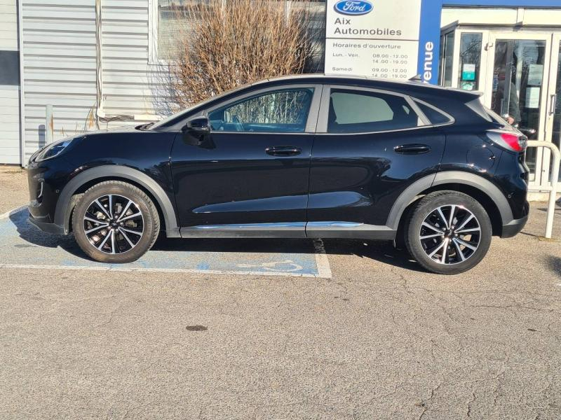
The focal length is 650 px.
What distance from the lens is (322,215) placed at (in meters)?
5.73

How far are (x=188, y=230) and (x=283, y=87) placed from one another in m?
1.56

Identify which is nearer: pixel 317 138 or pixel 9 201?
pixel 317 138

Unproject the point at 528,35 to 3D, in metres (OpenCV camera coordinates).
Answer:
(3.80, -2.68, 9.89)

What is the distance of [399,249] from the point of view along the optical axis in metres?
6.80

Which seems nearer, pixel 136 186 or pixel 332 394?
pixel 332 394

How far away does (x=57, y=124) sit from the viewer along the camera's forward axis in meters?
11.4

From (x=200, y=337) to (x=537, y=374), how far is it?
2103 mm

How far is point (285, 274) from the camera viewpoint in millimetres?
5746

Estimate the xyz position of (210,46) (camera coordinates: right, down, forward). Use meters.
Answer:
(-1.08, -2.53, 9.98)

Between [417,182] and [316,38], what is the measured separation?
5743mm

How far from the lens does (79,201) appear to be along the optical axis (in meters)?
5.81

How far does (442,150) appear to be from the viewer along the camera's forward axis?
566 centimetres

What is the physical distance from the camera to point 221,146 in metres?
5.73

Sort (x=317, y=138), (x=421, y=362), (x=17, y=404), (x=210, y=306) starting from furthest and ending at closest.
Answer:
(x=317, y=138)
(x=210, y=306)
(x=421, y=362)
(x=17, y=404)

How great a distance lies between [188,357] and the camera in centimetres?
394

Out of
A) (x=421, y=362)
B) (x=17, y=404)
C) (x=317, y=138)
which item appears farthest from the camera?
(x=317, y=138)

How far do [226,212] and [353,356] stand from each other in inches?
84.9

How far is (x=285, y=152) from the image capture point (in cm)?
568

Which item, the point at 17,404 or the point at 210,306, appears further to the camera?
the point at 210,306

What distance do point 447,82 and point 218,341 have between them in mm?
7528

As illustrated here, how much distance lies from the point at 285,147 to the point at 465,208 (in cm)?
169

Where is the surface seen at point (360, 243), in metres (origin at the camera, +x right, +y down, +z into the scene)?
(0.88, 0.37, 7.05)
